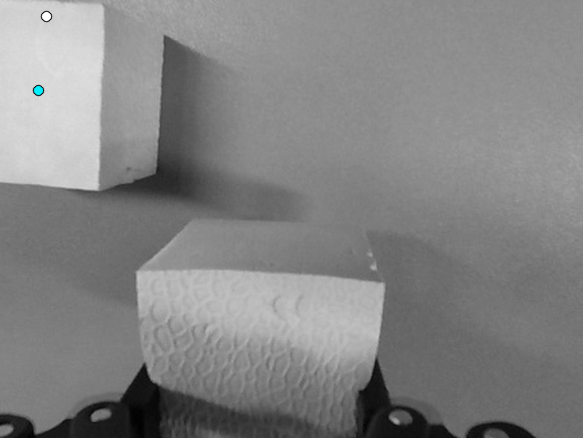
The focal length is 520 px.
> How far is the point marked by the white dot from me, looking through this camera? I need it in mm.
About 160 mm.
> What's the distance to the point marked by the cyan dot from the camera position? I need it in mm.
It's 165 mm away.
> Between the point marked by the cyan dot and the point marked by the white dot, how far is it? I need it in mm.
About 23 mm apart.
